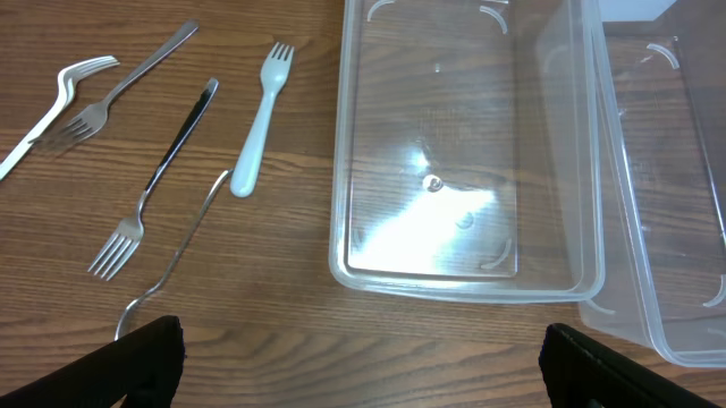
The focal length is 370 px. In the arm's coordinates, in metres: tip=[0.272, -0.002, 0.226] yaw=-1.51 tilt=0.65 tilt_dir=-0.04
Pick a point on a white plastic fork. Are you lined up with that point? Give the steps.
White plastic fork: pixel (276, 67)
Going straight down, the gripper lands at: (344, 294)
Offset right in the picture ≈ -0.069 m
Offset up in the picture ≈ 0.214 m
Picture right, in the arm's axes = (cos(yaw), sin(yaw)) = (cos(-1.51), sin(-1.51)) = (0.061, -0.998)
Picture up, in the arm's axes = (-sin(yaw), cos(yaw)) = (0.998, 0.061)
Move = offset right * picture right + offset up * picture up = -0.069 * (0.061, -0.998) + 0.214 * (0.998, 0.061) = (0.209, 0.082) m
Goal = tip + move = (0.272, -0.002) + (0.209, 0.082) = (0.481, 0.080) m
Distance to move = sqrt(0.209^2 + 0.082^2) = 0.225 m
Lined up (within 0.02 m)? 0.225 >= 0.02, so no
